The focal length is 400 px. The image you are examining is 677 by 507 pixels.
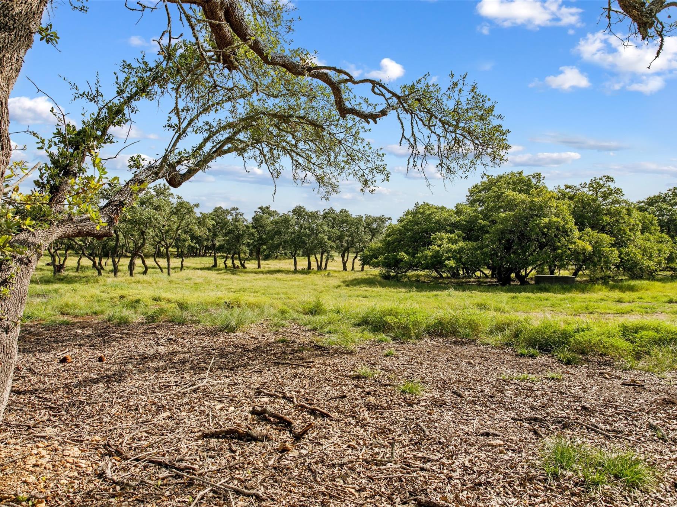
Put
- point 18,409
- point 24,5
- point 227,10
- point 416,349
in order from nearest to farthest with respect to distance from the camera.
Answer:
point 24,5 < point 18,409 < point 227,10 < point 416,349

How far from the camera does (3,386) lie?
3.53 m

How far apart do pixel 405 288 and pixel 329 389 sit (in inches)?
819

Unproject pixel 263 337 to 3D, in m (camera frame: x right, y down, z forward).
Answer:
(-1.48, 1.66, 7.88)

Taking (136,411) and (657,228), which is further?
(657,228)

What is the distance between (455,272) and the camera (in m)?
28.0

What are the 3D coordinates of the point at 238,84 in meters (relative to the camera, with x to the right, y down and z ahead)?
(-1.91, -3.21, 7.61)

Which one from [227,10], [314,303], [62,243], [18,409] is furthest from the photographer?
[62,243]

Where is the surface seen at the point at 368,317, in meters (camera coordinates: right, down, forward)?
(0.70, 1.49, 9.43)

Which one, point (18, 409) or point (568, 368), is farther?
point (568, 368)

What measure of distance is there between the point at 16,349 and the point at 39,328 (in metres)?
6.00

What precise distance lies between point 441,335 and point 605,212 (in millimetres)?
23078

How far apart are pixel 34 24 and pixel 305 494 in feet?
13.5

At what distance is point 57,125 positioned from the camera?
13.8 feet

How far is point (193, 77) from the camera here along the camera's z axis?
6925 millimetres

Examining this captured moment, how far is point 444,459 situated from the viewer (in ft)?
11.6

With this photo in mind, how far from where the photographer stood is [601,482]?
10.5 ft

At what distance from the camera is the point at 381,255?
33.3m

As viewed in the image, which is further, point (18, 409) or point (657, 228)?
point (657, 228)

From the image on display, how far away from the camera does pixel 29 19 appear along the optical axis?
2.97 meters

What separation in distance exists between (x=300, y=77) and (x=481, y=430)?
6511 mm

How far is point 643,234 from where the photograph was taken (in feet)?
88.0

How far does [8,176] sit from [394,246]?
30.3 m
